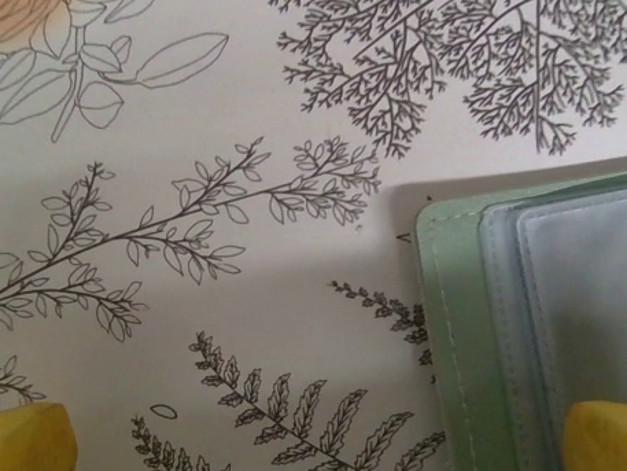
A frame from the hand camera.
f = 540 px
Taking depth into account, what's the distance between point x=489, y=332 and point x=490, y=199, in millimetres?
Approximately 26 millimetres.
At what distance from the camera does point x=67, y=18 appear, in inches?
That's 4.4 inches.
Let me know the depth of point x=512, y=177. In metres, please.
0.107 metres, roughly.
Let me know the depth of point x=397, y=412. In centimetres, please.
I'd say 10.3 centimetres.
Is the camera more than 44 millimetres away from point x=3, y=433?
yep
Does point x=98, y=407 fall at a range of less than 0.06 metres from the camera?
nope
